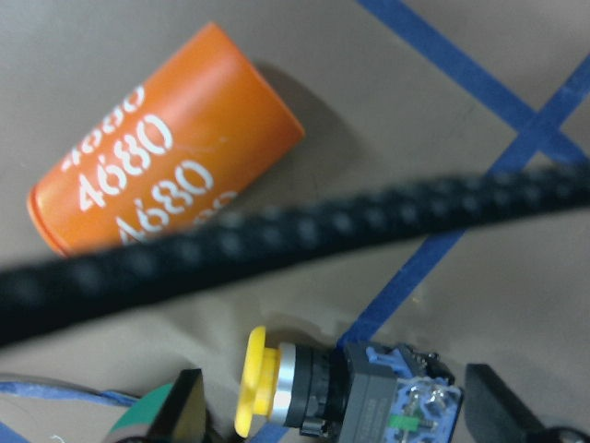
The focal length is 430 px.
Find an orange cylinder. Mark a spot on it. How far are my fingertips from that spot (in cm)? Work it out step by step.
Where the fingertips would meet: at (330, 376), depth ≈ 16.0 cm
Orange cylinder: at (197, 131), depth ≈ 12.0 cm
Ahead = object depth - fingertip depth = 12.0 - 16.0 = -4.0 cm
Right of the fingertips ≈ -4.1 cm
Down from the fingertips ≈ -8.3 cm
Straight-line distance = √(ahead² + right² + down²) = √((-4.0)² + (-4.1)² + (-8.3)²) = 10.1 cm
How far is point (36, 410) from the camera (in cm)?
18.6
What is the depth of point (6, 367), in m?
0.185
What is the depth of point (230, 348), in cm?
18.0
